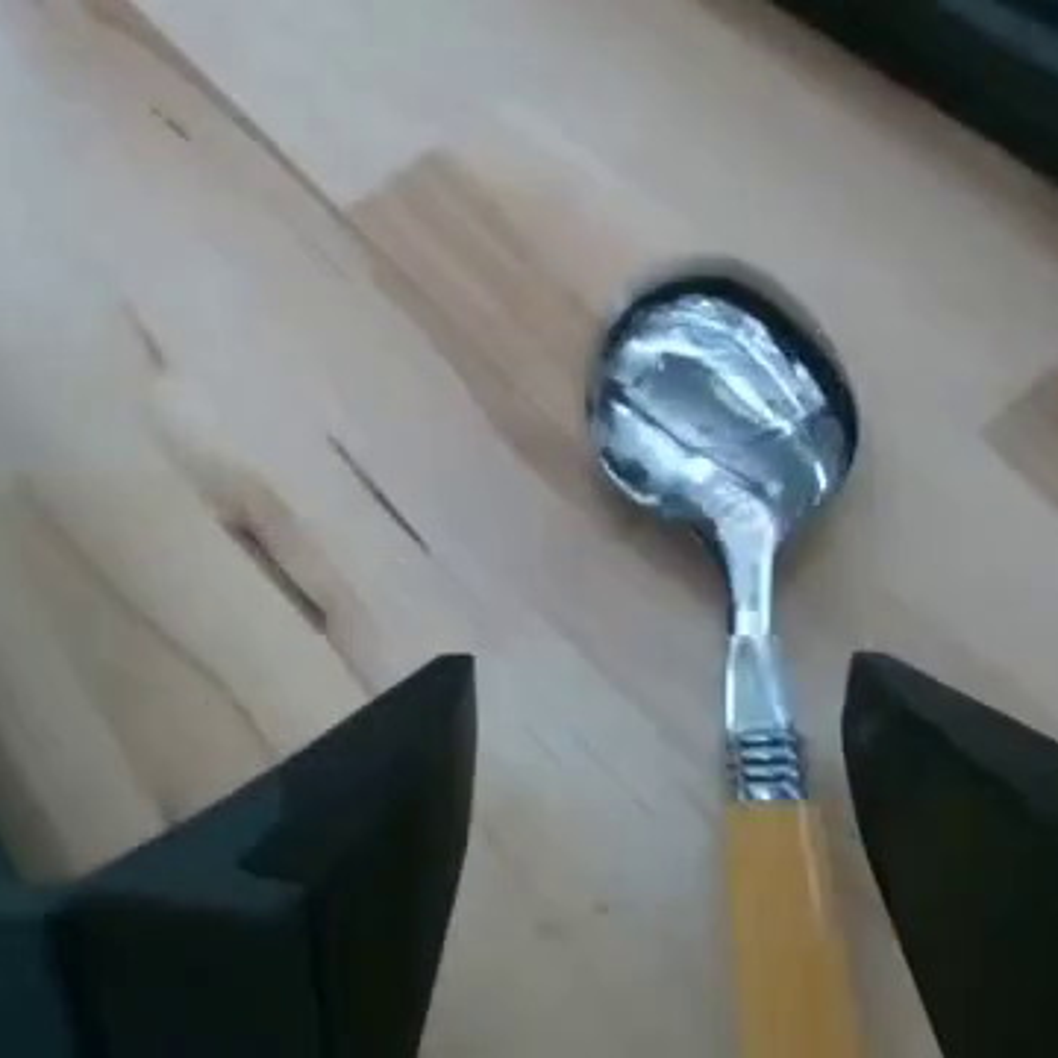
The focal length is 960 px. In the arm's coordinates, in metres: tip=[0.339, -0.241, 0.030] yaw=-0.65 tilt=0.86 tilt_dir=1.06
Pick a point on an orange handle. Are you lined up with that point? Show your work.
Orange handle: pixel (783, 883)
Spot straight below the gripper: (682, 794)
Gap right in the picture ≈ 0.014 m
Gap up in the picture ≈ -0.015 m
Picture right, in the arm's axes = (cos(yaw), sin(yaw)) = (cos(-0.65), sin(-0.65)) = (0.796, -0.605)
Picture up, in the arm's axes = (-sin(yaw), cos(yaw)) = (0.605, 0.796)
Move = gap right × picture right + gap up × picture up = 0.014 × (0.796, -0.605) + (-0.015) × (0.605, 0.796) = (0.002, -0.020) m
New position = tip + move = (0.339, -0.241) + (0.002, -0.020) = (0.341, -0.261) m
Distance to move = √(0.002² + (-0.020)²) = 0.02010 m
Lined up (within 0.02 m)? 0.02010 ≥ 0.02, so no
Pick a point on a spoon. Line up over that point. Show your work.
Spoon: pixel (727, 427)
Spot straight below the gripper: (682, 794)
Gap right in the picture ≈ 0.011 m
Gap up in the picture ≈ 0.057 m
Picture right, in the arm's axes = (cos(yaw), sin(yaw)) = (cos(-0.65), sin(-0.65)) = (0.796, -0.605)
Picture up, in the arm's axes = (-sin(yaw), cos(yaw)) = (0.605, 0.796)
Move = gap right × picture right + gap up × picture up = 0.011 × (0.796, -0.605) + 0.057 × (0.605, 0.796) = (0.043, 0.039) m
New position = tip + move = (0.339, -0.241) + (0.043, 0.039) = (0.382, -0.202) m
Distance to move = √(0.043² + 0.039²) = 0.058 m
Already lined up (within 0.02 m)? 0.058 ≥ 0.02, so no
